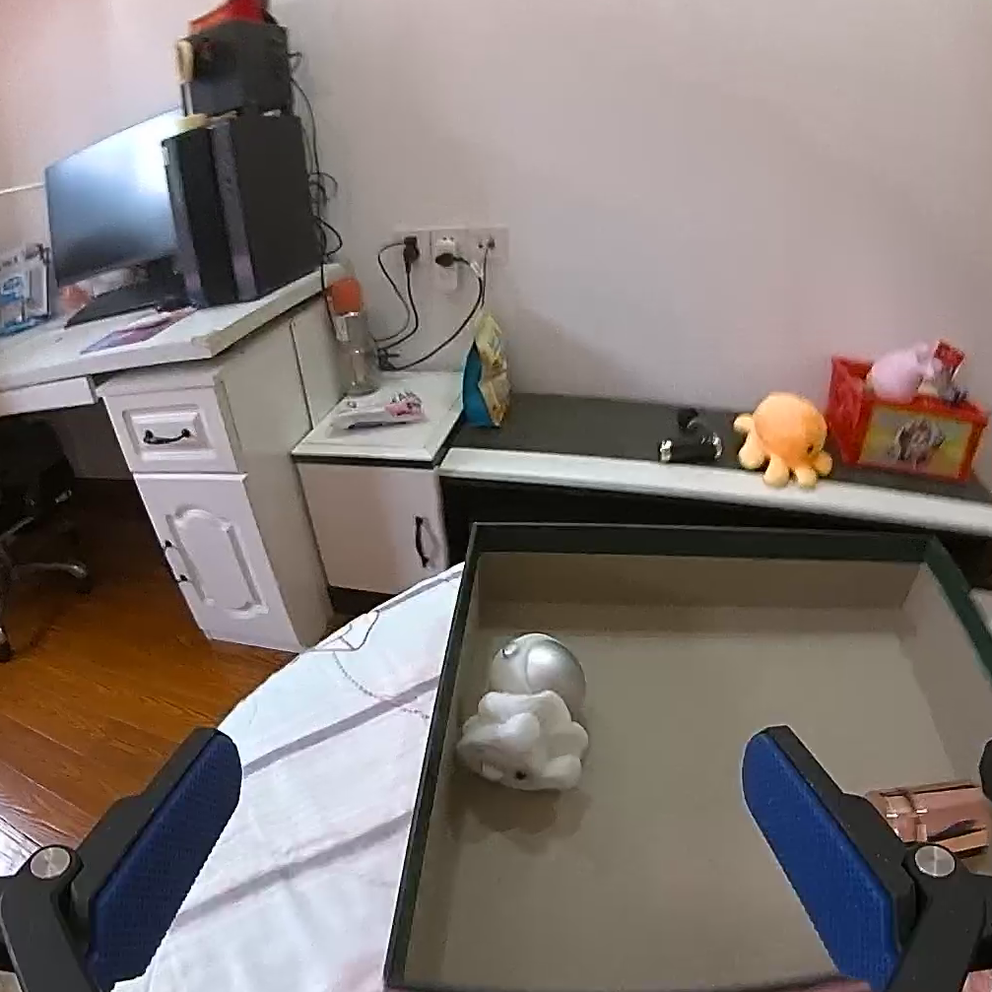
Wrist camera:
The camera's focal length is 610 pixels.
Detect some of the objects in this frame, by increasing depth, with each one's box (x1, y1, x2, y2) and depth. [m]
silver round object: [913, 844, 957, 878]; 0.060 m
silver round object: [29, 845, 72, 880]; 0.060 m
rose gold case: [866, 782, 990, 855]; 0.176 m
white plush toy: [456, 633, 588, 790]; 0.230 m
silver round object: [490, 632, 586, 720]; 0.254 m
black computer tower: [208, 114, 320, 300]; 0.917 m
black computer tower: [163, 127, 253, 307]; 0.954 m
red toy box: [825, 357, 988, 482]; 0.977 m
orange octopus plush: [734, 393, 832, 489]; 0.987 m
computer monitor: [44, 109, 181, 317]; 1.075 m

